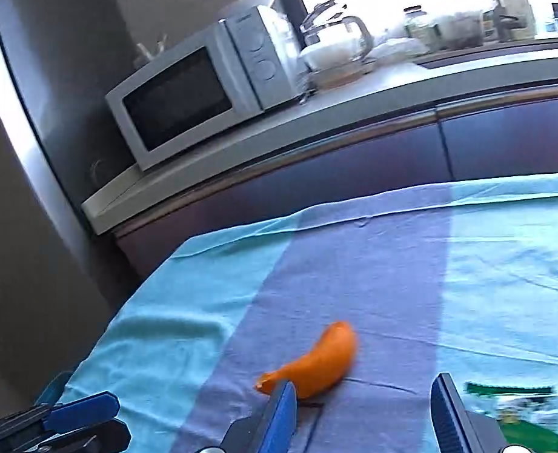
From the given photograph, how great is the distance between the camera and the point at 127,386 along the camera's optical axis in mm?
306

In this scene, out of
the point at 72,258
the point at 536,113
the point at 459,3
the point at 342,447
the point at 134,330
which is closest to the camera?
the point at 342,447

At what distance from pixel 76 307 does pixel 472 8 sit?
130.3 cm

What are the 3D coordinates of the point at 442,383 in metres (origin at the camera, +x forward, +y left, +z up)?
(0.099, -0.049, -0.048)

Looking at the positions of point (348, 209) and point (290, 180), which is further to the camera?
point (290, 180)

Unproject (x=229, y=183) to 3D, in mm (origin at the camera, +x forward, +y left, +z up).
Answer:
(697, 95, 82)

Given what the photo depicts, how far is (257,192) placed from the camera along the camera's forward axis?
0.69 meters

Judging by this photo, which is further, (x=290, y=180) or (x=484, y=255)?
(x=290, y=180)

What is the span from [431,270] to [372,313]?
57 millimetres

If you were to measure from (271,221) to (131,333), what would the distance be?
0.21m

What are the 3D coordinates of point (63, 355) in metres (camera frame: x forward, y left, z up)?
(0.946, 0.672, -0.338)

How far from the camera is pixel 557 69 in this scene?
0.47 m

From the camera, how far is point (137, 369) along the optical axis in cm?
32.5

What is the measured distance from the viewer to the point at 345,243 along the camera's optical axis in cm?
34.6

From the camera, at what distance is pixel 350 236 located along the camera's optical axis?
352mm

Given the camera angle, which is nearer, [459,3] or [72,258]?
[72,258]

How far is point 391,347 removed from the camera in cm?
21.3

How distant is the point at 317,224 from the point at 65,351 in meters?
0.94

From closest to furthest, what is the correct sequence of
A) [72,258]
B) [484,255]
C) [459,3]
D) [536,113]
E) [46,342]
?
[484,255]
[536,113]
[72,258]
[459,3]
[46,342]

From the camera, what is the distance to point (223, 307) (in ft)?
1.13

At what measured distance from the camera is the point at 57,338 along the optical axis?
2.994ft

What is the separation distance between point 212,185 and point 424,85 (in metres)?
0.42

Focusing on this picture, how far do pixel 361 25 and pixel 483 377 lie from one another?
3.288 feet
